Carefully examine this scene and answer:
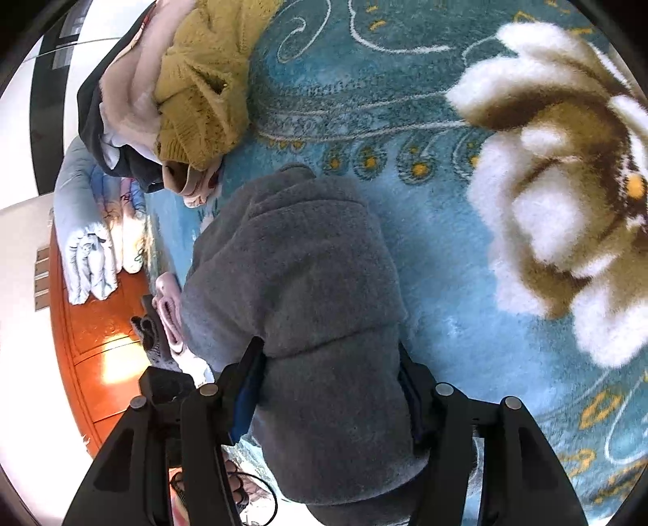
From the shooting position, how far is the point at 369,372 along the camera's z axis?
89mm

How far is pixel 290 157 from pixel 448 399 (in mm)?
170

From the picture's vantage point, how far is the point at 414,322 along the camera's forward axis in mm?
121

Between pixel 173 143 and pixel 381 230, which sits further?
pixel 173 143

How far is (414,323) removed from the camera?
0.121 metres

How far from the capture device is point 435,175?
3.81 inches

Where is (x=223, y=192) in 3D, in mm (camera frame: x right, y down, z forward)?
(-110, -94, 247)

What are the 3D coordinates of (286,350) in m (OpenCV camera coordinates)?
(-0.015, 0.029, 0.097)

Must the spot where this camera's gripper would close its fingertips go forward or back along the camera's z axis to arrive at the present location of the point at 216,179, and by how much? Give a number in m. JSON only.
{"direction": "forward", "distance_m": 0.123}

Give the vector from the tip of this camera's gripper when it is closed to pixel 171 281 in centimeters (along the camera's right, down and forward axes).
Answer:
(-34.4, -2.8, 35.9)

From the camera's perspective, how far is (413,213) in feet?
0.359

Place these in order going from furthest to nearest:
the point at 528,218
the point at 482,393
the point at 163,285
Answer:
the point at 163,285 > the point at 482,393 > the point at 528,218

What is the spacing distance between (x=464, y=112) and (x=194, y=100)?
8.63 inches

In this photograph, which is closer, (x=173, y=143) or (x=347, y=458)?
(x=347, y=458)

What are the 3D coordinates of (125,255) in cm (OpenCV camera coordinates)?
(-78.6, -8.7, 75.9)

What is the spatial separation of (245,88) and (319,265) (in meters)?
0.151

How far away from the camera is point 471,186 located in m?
0.086

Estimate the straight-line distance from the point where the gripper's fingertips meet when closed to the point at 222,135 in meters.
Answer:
0.185

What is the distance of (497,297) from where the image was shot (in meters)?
0.088

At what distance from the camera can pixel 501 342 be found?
89 millimetres

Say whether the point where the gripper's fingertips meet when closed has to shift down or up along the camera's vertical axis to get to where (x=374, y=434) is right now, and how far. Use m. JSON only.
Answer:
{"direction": "down", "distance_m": 0.021}

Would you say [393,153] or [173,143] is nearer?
[393,153]

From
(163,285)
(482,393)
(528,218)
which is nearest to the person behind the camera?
(528,218)

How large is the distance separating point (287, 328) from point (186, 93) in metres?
0.233

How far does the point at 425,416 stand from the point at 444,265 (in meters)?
0.066

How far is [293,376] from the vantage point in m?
0.093

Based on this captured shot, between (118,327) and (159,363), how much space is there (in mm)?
613
